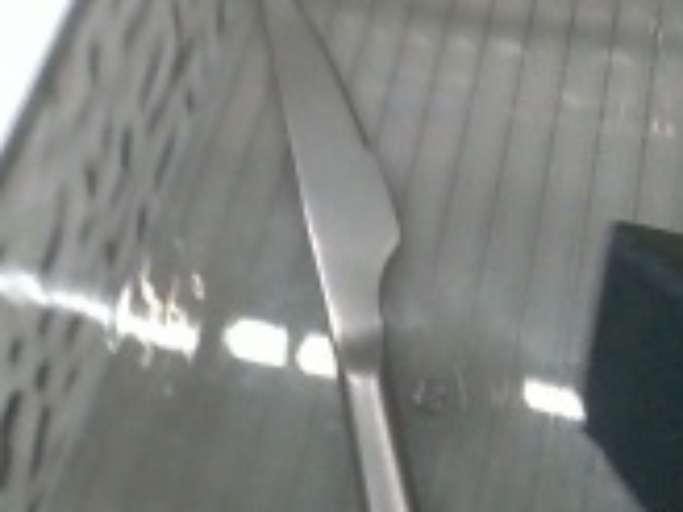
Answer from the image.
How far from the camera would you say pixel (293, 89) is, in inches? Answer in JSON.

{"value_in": 9.3}

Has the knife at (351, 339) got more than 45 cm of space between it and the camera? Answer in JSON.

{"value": false}

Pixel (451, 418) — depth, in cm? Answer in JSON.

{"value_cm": 19.8}

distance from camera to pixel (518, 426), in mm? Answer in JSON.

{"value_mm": 197}

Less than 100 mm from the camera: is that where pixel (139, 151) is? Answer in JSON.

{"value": false}

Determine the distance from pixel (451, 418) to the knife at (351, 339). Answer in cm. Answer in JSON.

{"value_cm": 2.7}

